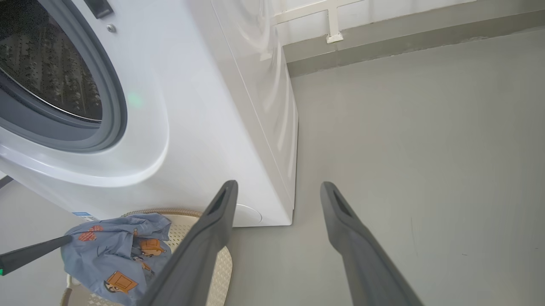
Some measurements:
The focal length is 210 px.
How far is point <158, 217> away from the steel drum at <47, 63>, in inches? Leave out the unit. 15.5
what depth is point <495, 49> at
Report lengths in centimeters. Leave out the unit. 67.5
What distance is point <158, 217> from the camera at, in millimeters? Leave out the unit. 411
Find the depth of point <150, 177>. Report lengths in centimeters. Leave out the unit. 36.9
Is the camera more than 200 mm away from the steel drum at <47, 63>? Yes
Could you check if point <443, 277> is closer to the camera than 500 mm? Yes
